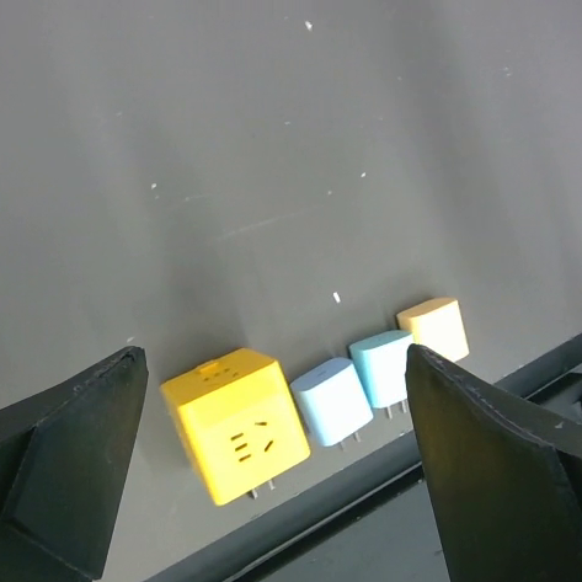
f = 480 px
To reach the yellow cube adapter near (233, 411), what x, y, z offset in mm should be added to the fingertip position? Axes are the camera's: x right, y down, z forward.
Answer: (-20, 41, 100)
